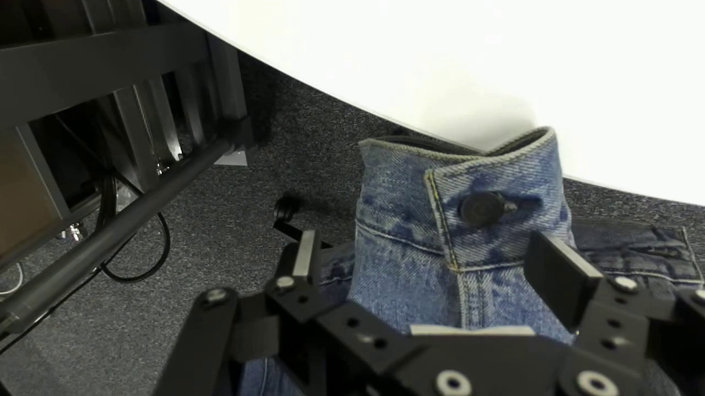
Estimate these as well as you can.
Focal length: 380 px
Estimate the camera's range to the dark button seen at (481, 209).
16.2 cm, roughly.
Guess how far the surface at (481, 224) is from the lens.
The camera is 16.5 cm from the surface at (481, 224).
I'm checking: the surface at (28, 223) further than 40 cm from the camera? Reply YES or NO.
YES
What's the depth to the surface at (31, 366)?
About 182.8 cm.
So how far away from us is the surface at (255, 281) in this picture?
127.9 cm from the camera.
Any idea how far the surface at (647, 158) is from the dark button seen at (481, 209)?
Approximately 7.3 cm.
